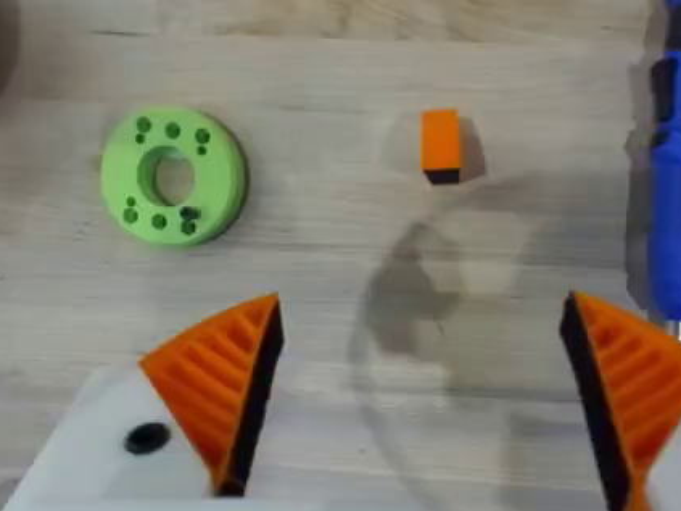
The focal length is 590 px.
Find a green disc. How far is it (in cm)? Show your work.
Location: (161, 131)
Edges: (102, 177), (245, 177)
Size in the image = 245 − 102 = 143 px
Real size ≈ 9.1 cm
Depth = focal length × real size ÷ size in the image = 590 × 9.1 ÷ 143 = 37.5 cm
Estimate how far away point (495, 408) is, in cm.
38.5
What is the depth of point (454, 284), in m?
0.381
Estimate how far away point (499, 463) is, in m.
0.388
